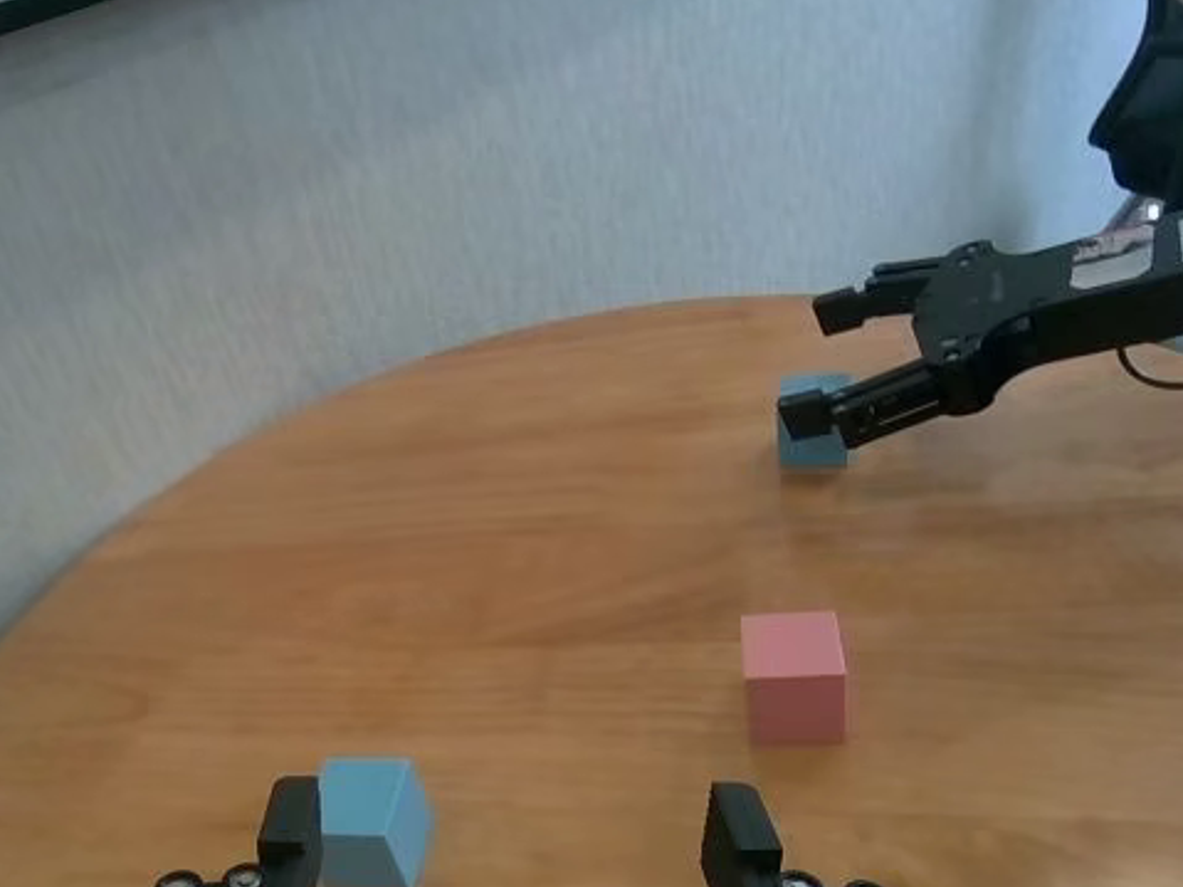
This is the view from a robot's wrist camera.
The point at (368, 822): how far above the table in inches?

1.2 inches

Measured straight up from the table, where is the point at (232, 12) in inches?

8.4 inches

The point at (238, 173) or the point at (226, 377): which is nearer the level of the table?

The point at (226, 377)

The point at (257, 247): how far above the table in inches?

3.8 inches

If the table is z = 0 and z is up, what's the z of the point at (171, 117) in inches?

7.0 inches

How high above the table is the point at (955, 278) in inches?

2.8 inches

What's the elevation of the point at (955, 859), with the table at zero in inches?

0.0 inches

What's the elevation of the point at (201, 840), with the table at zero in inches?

0.0 inches

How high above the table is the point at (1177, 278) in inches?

3.2 inches

